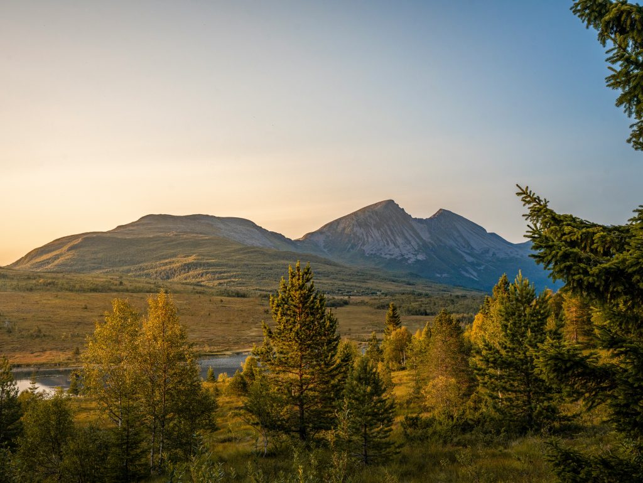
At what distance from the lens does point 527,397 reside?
2330cm

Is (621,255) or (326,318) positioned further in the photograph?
(326,318)

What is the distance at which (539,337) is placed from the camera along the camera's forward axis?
842 inches

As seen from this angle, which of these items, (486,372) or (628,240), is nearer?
(628,240)

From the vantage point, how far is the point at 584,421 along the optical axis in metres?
23.7

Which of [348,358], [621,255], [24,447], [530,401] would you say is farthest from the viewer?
[348,358]

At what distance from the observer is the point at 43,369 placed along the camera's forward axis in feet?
246

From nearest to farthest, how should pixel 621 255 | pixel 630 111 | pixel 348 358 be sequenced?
pixel 621 255, pixel 630 111, pixel 348 358

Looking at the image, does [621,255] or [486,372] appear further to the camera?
[486,372]

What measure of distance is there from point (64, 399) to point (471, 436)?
23.3 metres

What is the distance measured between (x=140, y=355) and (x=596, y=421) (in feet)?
98.8

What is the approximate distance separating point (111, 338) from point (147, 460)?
797cm

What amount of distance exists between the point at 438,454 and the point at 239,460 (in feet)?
36.5

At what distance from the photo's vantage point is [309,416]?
944 inches

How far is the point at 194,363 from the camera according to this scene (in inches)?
908

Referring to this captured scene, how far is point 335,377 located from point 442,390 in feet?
38.9

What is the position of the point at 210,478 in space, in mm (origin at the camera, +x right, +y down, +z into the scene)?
(-1822, 3879, 5863)

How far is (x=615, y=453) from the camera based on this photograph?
6.41 m

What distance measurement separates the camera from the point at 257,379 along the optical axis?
24.6 m

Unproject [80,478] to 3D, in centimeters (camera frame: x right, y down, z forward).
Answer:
(-1043, 1025, 1549)

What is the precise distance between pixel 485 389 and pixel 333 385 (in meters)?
12.6

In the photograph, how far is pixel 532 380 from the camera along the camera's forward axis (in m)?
23.0

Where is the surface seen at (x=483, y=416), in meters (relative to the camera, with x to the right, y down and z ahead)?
(12.06, 13.02, 26.66)
